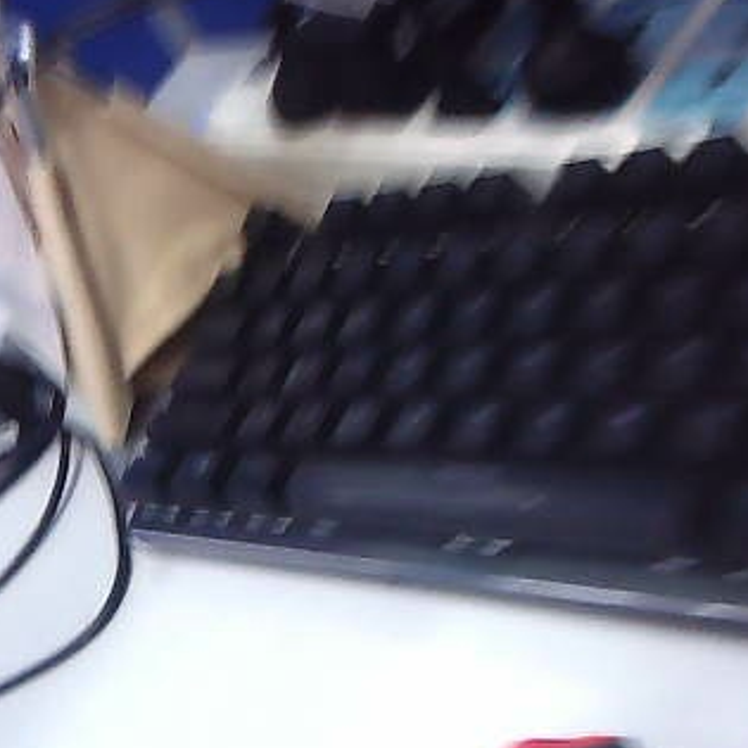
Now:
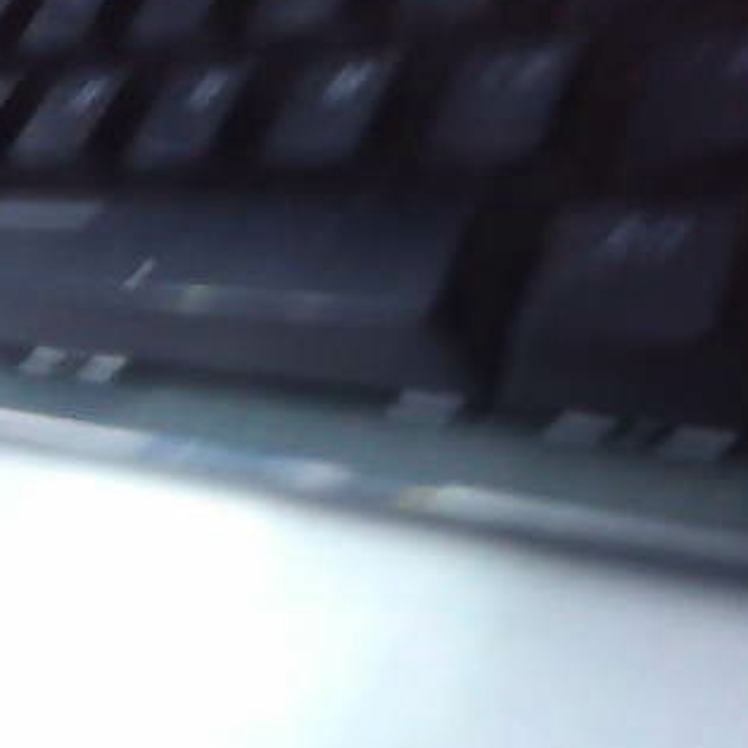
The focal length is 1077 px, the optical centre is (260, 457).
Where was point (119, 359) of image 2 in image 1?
[508, 542]
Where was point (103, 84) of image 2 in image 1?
[491, 409]
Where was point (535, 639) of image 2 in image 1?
[732, 683]
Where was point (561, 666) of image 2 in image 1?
[746, 694]
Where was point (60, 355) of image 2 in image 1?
[472, 539]
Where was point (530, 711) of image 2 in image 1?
[731, 715]
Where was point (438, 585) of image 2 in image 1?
[679, 659]
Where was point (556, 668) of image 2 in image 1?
[744, 696]
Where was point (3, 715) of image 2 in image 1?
[436, 729]
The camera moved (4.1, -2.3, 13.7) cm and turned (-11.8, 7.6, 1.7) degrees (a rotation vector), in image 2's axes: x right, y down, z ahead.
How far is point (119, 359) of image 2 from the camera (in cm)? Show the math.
Same point in image 1: (508, 542)
Lens distortion: small
Corrected for the turn = (508, 542) rotated by (11.8, -7.6, -1.7) degrees = (361, 314)
Parallax in x = 361 - 119 = 242 px
Pixels from centre = 361 - 260 = 101 px
Depth = (focal length * move right - pixels from centre * move ahead) / parallax = (1077 * 4.1 - 101 * 13.7) / 242 = (4415.7 - 1383.7) / 242 = 3032 / 242 = 12.5 cm
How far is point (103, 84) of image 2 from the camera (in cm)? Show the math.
Same point in image 1: (491, 409)
Lens distortion: small
Corrected for the turn = (491, 409) rotated by (11.8, -7.6, -1.7) degrees = (344, 179)
Parallax in x = 344 - 103 = 241 px
Pixels from centre = 344 - 260 = 84 px
Depth = (focal length * move right - pixels from centre * move ahead) / parallax = (1077 * 4.1 - 84 * 13.7) / 241 = (4415.7 - 1150.8) / 241 = 3264.9 / 241 = 13.5 cm
